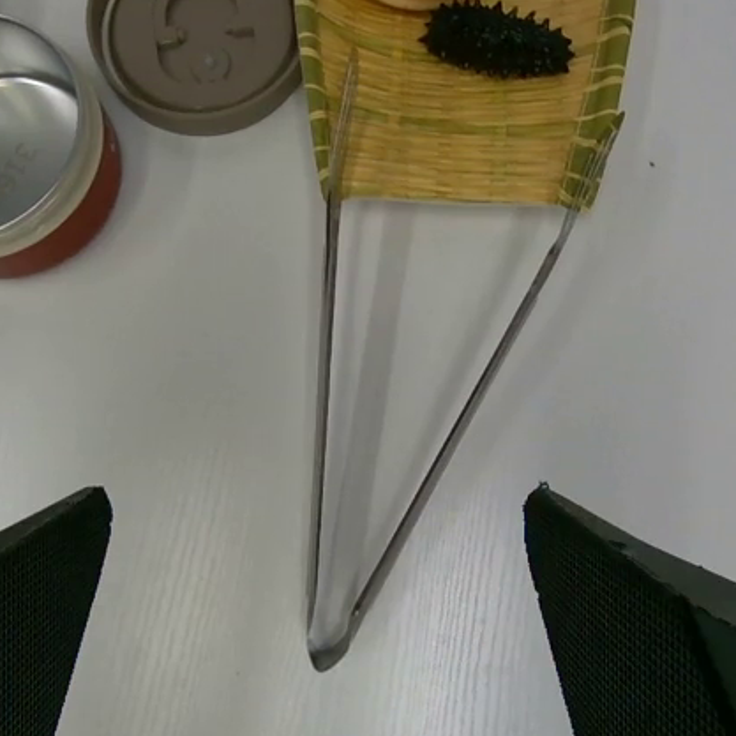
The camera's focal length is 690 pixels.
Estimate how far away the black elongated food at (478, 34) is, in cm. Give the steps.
Physical size ≈ 7.2 cm
Opposite edges: (428, 21), (570, 59)
Size in pixels = √((570 − 428)² + (59 − 21)²) = 147 px
Distance = focal length × physical size / size in pixels = 690 × 7.2 / 147 = 33.8 cm
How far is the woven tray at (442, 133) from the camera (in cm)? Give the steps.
Physical size ≈ 14.8 cm
Opposite edges: (306, 90), (620, 90)
Size in pixels = 620 − 306 = 314 px
Distance = focal length × physical size / size in pixels = 690 × 14.8 / 314 = 32.5 cm
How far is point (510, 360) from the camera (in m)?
0.340
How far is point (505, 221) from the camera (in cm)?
35.0
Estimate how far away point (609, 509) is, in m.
0.330
